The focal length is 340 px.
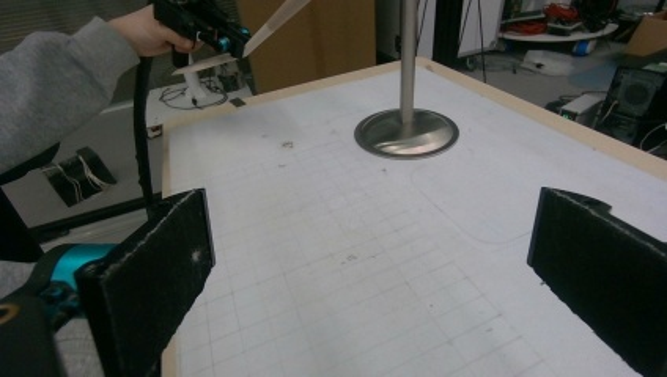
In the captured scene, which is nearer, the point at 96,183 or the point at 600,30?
the point at 96,183

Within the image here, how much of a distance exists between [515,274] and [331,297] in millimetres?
157

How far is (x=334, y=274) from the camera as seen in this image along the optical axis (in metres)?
0.308

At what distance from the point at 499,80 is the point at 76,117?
261.1 cm

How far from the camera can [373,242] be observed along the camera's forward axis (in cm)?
33.4

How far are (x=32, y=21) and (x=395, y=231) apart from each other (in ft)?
11.163

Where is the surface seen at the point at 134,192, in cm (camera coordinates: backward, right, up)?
(-176.7, -103.1, -2.5)

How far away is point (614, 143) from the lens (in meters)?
0.426

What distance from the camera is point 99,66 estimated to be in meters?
0.451

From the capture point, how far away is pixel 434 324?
0.854 feet

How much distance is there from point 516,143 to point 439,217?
0.184 m

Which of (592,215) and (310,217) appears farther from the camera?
(310,217)

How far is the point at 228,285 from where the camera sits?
0.311m

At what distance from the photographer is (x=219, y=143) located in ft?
1.748

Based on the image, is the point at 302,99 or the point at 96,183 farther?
the point at 96,183

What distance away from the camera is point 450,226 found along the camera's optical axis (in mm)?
340

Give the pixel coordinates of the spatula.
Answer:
[276,19]

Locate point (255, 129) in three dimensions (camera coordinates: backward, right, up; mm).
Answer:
(-559, -127, 95)
